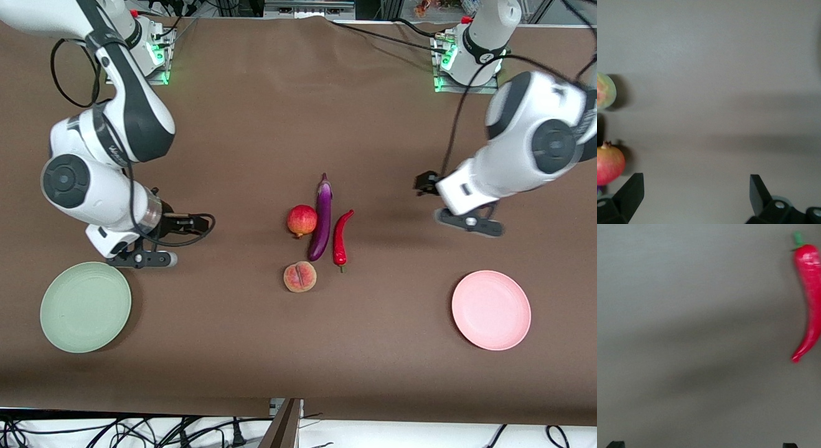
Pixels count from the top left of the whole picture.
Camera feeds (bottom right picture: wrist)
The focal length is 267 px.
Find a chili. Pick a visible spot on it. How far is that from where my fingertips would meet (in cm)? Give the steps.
Where the fingertips would meet: at (704, 447), depth: about 16.4 cm
Chili: at (811, 303), depth: about 36.4 cm
Ahead = object depth - fingertip depth = 36.4 - 16.4 = 20.0 cm
Right of the fingertips: about 13.4 cm
Down from the fingertips: about -12.2 cm
Total distance = sqrt(ahead^2 + right^2 + down^2) = sqrt(20.0^2 + 13.4^2 + (-12.2)^2) = 27.0 cm
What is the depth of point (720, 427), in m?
0.394
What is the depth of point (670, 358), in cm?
35.9
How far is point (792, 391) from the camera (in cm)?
40.2
